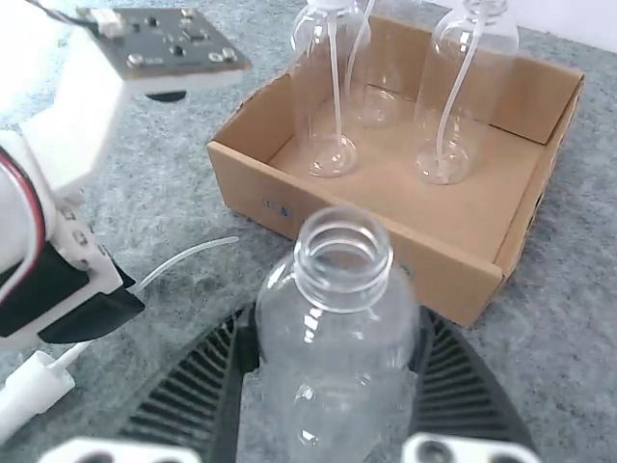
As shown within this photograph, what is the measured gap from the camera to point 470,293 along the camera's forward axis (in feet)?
0.643

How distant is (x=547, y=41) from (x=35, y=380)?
44.4 cm

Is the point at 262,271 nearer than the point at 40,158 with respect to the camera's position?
No

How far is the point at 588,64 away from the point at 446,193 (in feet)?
0.664

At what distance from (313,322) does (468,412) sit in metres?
0.043

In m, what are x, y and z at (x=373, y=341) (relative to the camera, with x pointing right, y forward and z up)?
(0.015, 0.116, -0.029)

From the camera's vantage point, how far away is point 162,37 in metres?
0.129

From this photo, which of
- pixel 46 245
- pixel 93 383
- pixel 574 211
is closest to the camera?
pixel 46 245

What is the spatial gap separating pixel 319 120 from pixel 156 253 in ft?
0.482

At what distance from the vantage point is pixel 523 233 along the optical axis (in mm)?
198

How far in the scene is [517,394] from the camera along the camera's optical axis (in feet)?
0.680

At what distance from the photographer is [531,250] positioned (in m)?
0.255

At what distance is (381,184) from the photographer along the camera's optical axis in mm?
282

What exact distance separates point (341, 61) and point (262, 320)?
162mm

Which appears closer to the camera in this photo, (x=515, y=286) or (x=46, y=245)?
(x=46, y=245)

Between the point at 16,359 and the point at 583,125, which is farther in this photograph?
the point at 583,125

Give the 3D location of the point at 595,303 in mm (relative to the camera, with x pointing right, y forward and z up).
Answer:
(150, 236, -38)

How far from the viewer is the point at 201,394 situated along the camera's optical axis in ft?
0.309

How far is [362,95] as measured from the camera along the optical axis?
324 mm

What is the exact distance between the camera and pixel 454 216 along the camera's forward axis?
10.50 inches

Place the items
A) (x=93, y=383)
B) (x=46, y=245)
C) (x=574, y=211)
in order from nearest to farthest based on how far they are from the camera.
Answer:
(x=46, y=245) < (x=93, y=383) < (x=574, y=211)

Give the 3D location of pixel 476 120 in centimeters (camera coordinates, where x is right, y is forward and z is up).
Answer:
(9.3, 25.4, 6.5)

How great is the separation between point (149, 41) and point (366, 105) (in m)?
0.218
